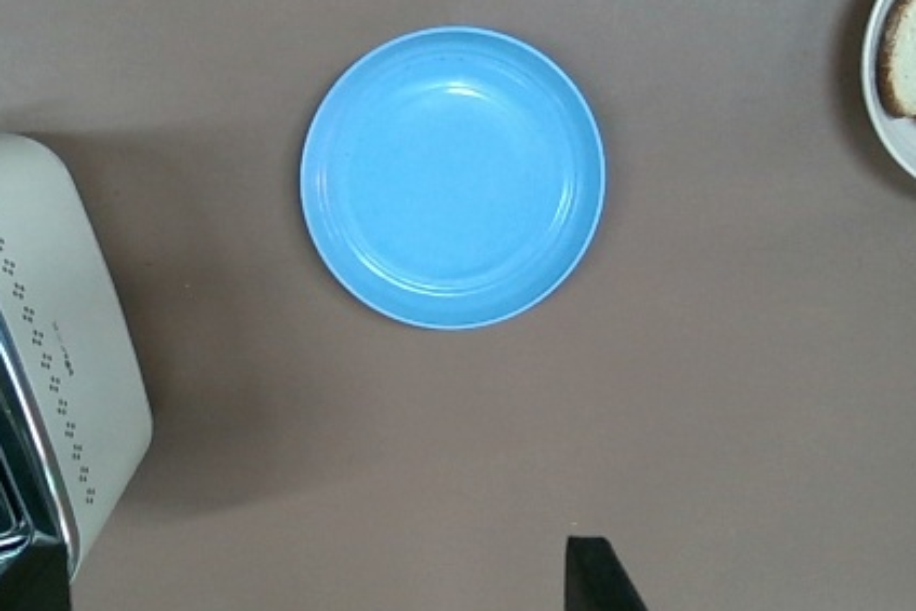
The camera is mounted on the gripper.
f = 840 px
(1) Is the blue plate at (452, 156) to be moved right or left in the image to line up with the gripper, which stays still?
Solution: left
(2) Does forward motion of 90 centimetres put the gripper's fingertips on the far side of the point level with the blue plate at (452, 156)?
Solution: yes
